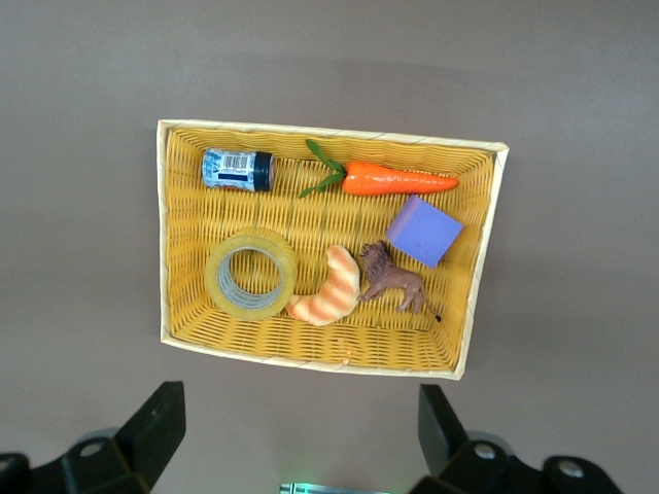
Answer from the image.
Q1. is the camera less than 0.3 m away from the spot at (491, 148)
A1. no

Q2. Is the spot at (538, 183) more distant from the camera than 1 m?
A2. no

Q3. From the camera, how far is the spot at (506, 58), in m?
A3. 0.472 m

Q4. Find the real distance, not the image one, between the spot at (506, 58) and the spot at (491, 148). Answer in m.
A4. 0.126 m

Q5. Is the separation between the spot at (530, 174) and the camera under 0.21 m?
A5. no

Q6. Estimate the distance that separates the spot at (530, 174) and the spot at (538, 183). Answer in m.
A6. 0.016 m

